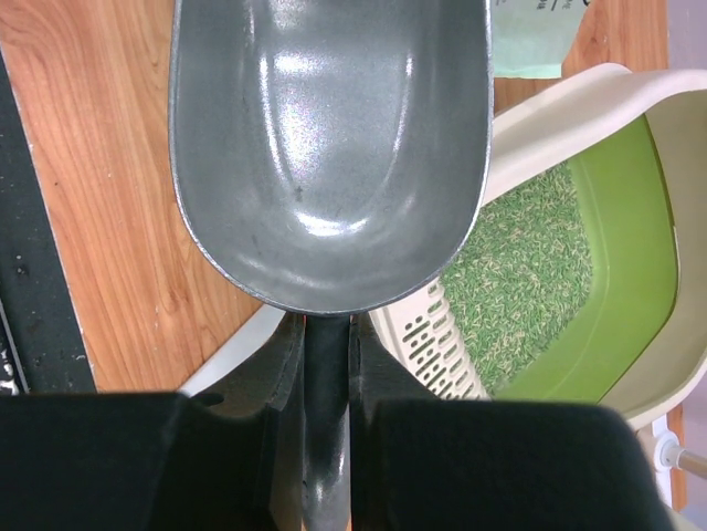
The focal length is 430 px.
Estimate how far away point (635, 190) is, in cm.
44.0
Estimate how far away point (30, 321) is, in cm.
26.2
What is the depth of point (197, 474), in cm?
4.3
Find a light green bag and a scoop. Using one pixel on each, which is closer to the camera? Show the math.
Light green bag: pixel (534, 33), depth ≈ 27.9 cm
Scoop: pixel (329, 121), depth ≈ 12.6 cm
Compare the depths: 12.6 < 27.9
Answer: scoop
